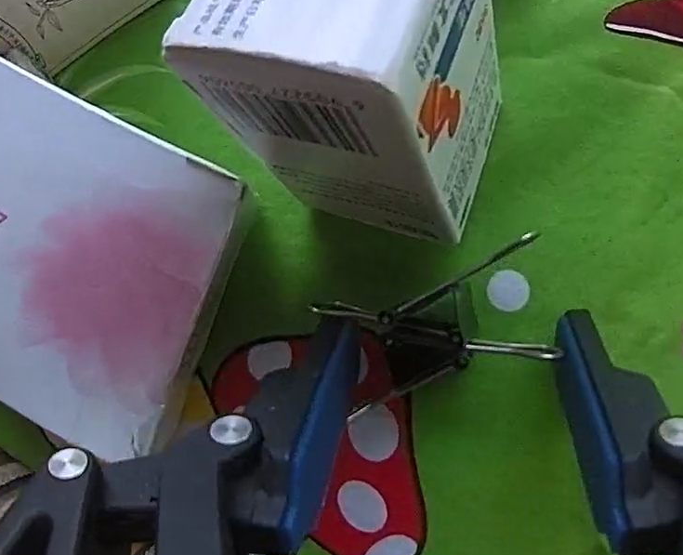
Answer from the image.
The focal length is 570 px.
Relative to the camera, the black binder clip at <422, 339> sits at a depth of 4.6 inches.
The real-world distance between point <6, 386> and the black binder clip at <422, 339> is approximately 3.5 inches.
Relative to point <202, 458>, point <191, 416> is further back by 2.3 inches.
